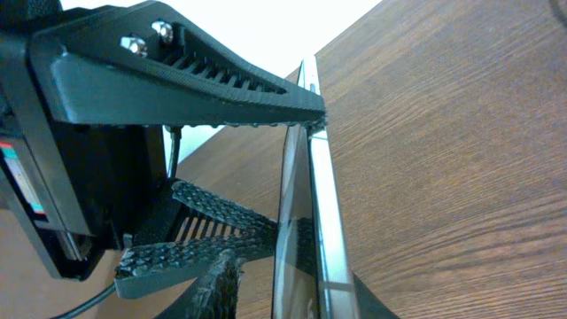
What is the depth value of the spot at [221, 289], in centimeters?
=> The depth is 7.5 cm.
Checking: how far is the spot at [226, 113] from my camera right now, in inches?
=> The depth is 3.5 in.
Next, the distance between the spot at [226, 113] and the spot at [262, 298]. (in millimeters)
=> Close to 326 mm.
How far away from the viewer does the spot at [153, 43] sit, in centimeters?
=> That's 9.5 cm.
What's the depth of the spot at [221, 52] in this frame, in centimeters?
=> About 10.7 cm from the camera.
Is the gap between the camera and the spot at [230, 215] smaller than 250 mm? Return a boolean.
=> True
